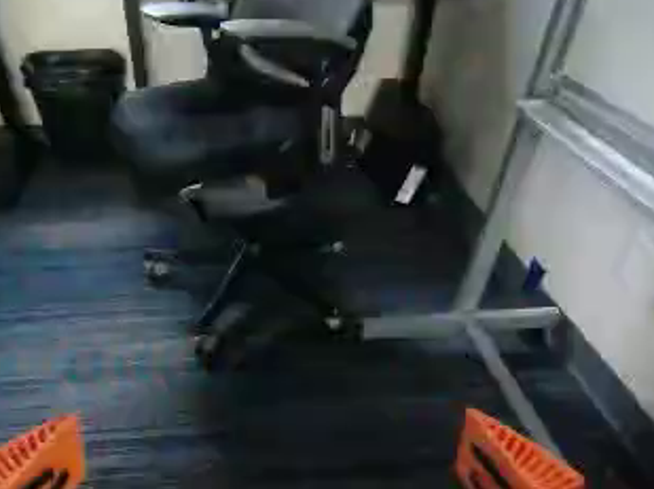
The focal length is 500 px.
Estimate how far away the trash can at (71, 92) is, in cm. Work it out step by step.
Real size ≈ 42.8 cm
Edge pixels: (71, 49), (71, 159)
Apparent size = 159 − 49 = 110 px
Depth = focal length × real size / apparent size = 500 × 42.8 / 110 = 194.5 cm
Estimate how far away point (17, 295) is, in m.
1.514
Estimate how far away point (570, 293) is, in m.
1.329
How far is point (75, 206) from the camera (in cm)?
190.9
